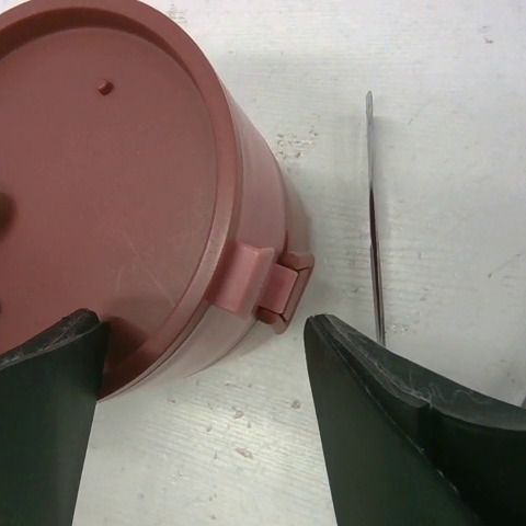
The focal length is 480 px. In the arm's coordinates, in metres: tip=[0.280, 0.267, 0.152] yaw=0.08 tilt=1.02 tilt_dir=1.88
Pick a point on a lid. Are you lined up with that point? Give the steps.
Lid: at (58, 210)
Where the gripper would land, going straight down: (204, 320)
Offset right in the picture ≈ -0.051 m
Offset up in the picture ≈ 0.037 m
Picture right, in the arm's axes = (cos(yaw), sin(yaw)) = (cos(0.08), sin(0.08)) = (0.997, 0.080)
Picture up, in the arm's axes = (-sin(yaw), cos(yaw)) = (-0.080, 0.997)
Move = offset right × picture right + offset up × picture up = -0.051 × (0.997, 0.080) + 0.037 × (-0.080, 0.997) = (-0.054, 0.033) m
Target = tip + move = (0.280, 0.267) + (-0.054, 0.033) = (0.226, 0.300) m
Distance to move = √((-0.054)² + 0.033²) = 0.063 m
Lined up (within 0.02 m)? 0.063 ≥ 0.02, so no
